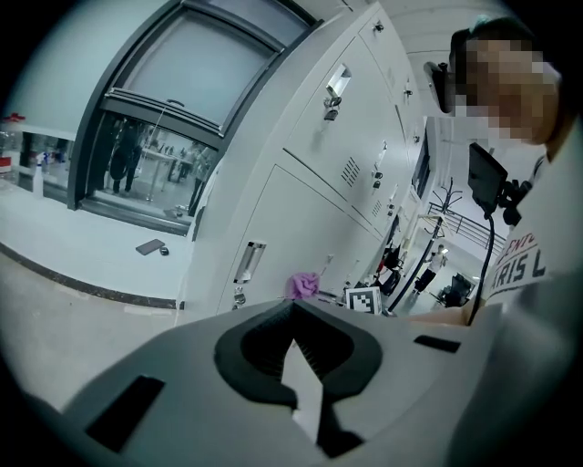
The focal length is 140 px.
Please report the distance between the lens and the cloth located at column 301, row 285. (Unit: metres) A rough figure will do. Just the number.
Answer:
0.33
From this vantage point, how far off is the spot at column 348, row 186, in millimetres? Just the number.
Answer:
366
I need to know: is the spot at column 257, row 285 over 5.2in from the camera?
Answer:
yep
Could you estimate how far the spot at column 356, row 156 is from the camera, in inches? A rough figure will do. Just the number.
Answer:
13
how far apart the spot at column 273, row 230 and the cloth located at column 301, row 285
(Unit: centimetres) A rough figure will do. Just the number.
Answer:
16
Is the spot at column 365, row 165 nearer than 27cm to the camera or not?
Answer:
nope
